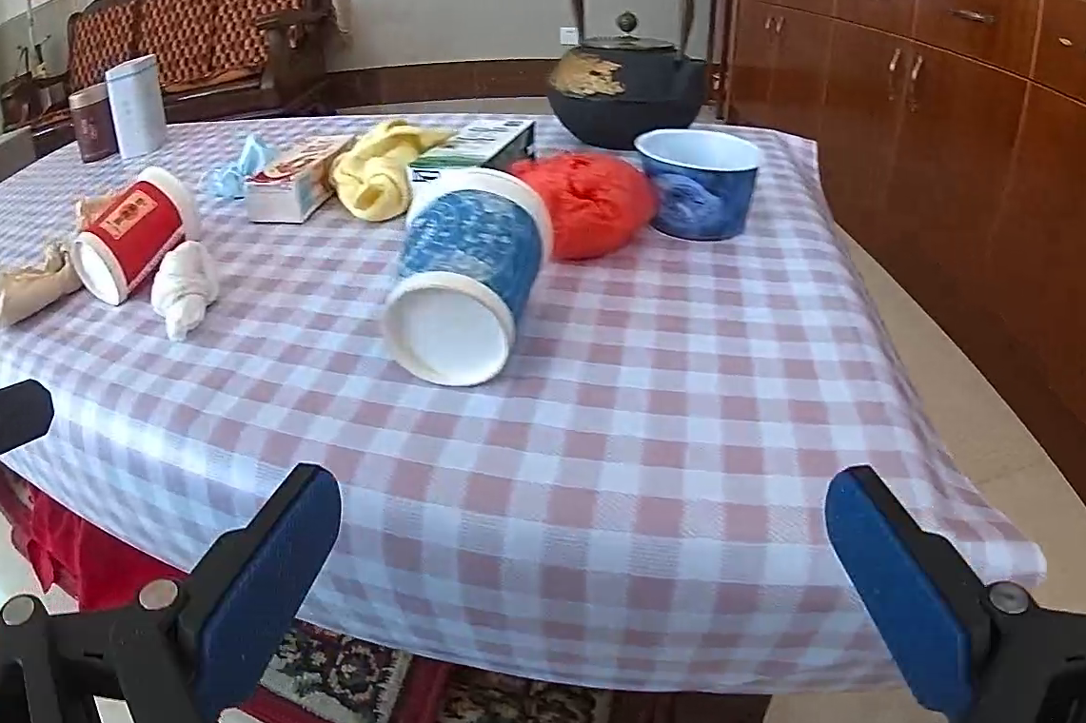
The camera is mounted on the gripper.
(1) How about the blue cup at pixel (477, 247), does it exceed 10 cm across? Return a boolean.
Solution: False
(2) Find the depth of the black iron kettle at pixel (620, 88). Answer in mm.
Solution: 462 mm.
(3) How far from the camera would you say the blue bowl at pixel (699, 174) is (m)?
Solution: 0.329 m.
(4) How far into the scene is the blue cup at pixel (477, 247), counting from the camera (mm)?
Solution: 229 mm.
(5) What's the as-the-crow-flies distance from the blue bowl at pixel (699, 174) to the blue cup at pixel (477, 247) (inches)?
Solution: 6.2 in.
